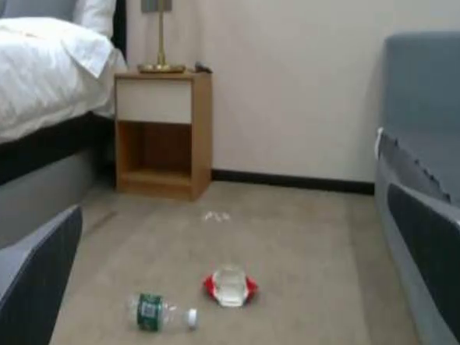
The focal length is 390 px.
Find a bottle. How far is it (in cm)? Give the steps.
Location: (150, 312)
Opposite edges: (127, 312), (196, 312)
Span in the image = 196 − 127 = 69 px
Actual span ≈ 17.9 cm
Depth = focal length × actual span / span in the image = 390 × 17.9 / 69 = 101.2 cm
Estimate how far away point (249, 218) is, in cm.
160.9
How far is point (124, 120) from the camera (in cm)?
180.9
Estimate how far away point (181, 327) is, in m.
0.973
